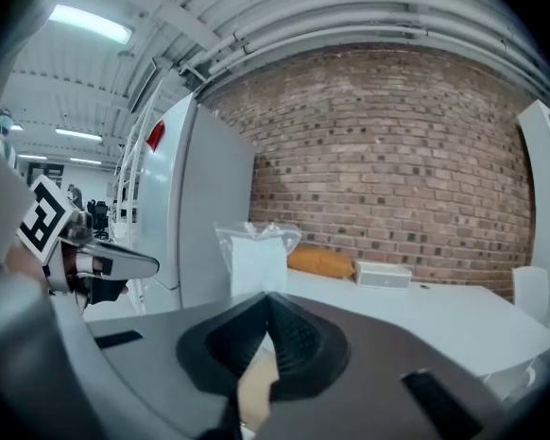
Which is closer to where the photo was taken from, point 197,126 or point 258,220?
(A) point 258,220 (B) point 197,126
B
Which is closer to where the photo was taken from, point 168,289 or point 251,108?
(A) point 168,289 (B) point 251,108
A
Which is closer to where the photo was taken from, point 171,277 or point 354,305?
(A) point 354,305 (B) point 171,277
A
How much distance separates the camera from point 211,94?
(A) 194.5 cm (B) 136.2 cm (C) 277.7 cm
B
Could you work out the distance between point 197,126 and point 258,220?
(A) 68.0 cm (B) 40.5 cm
A
